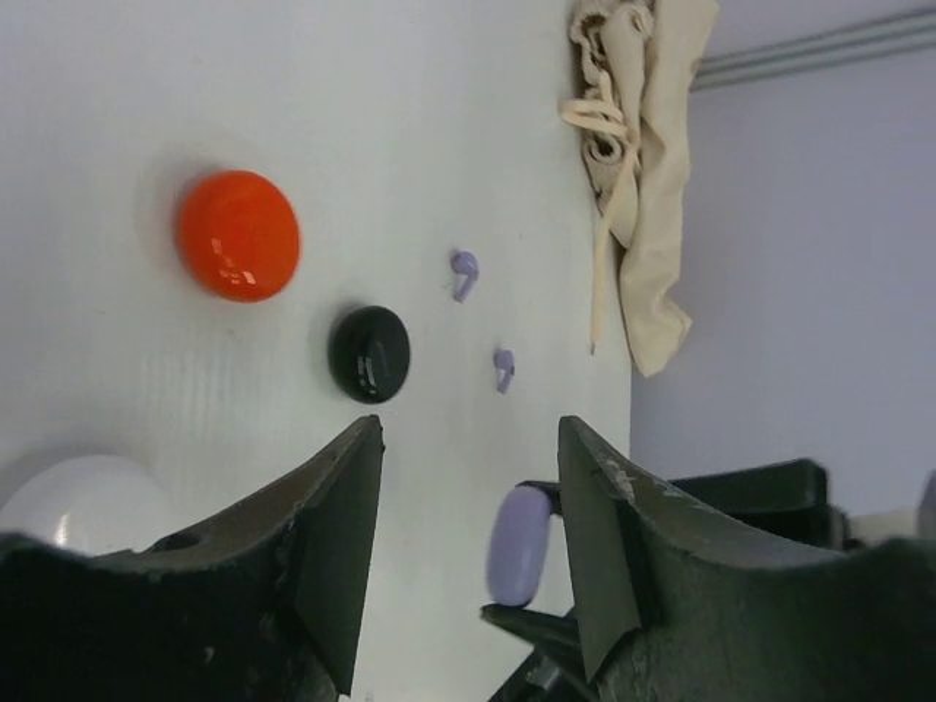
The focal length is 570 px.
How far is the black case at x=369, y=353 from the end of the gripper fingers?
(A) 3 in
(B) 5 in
(B)
